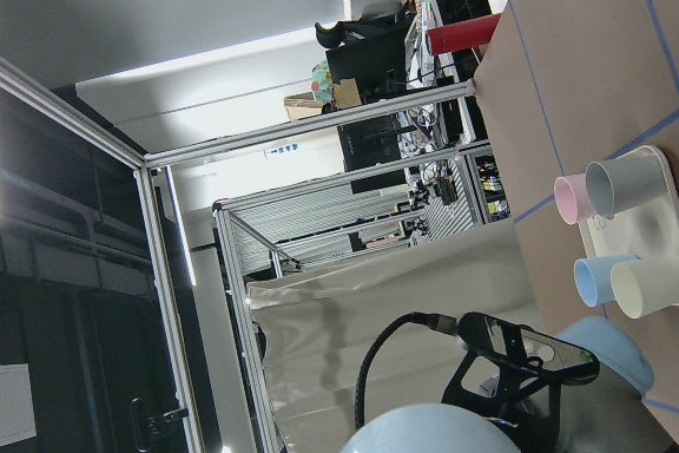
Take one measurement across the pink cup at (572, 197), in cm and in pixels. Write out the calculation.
True size: about 7.1 cm
Edge pixels: (566, 176), (580, 221)
Apparent size = sqrt((580 - 566)^2 + (221 - 176)^2) = 47 px
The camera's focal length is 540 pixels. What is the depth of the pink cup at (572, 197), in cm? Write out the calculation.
Depth = focal length * true size / apparent size = 540 * 7.1 / 47 = 81.6 cm
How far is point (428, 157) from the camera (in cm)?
208.9
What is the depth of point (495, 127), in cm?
138.6
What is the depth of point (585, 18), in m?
0.820
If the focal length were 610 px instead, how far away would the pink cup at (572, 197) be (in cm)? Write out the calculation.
Depth = focal length * true size / apparent size = 610 * 7.1 / 47 = 92.1 cm
